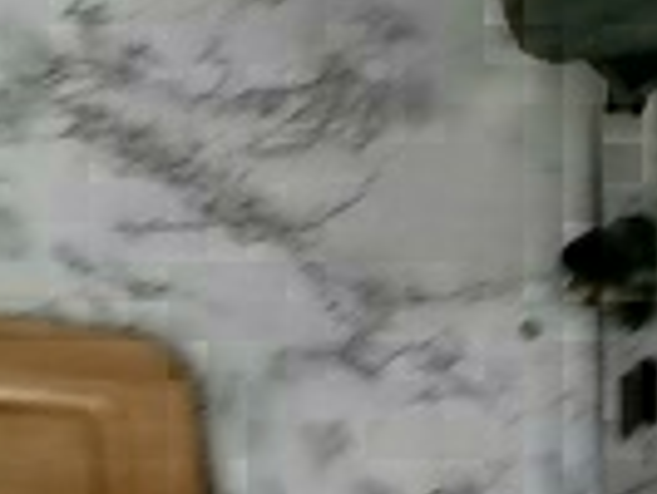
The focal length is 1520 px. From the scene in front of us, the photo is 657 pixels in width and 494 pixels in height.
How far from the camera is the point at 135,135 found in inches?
16.52

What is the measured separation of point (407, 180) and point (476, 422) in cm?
7.1

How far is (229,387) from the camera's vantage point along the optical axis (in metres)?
0.401

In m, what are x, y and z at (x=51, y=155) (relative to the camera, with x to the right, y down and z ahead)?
(-0.074, -0.024, 0.415)

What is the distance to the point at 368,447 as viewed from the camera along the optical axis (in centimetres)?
40.1

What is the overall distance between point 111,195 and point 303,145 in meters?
0.054

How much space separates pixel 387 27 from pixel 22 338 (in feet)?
0.455

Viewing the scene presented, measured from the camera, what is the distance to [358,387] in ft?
1.329

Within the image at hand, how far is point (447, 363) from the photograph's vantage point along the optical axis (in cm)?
41.0

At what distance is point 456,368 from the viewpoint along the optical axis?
1.345 ft

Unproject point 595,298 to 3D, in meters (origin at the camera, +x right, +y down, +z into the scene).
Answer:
(0.064, 0.012, 0.361)

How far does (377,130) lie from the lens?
0.429 metres

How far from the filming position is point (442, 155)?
1.407 feet

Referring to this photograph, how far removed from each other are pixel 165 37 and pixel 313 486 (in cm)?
13.2

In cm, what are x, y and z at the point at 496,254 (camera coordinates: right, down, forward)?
(4.7, 0.2, 42.1)

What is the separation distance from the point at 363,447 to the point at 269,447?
2.5cm

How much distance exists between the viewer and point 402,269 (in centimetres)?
41.7

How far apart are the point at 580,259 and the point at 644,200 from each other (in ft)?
0.074
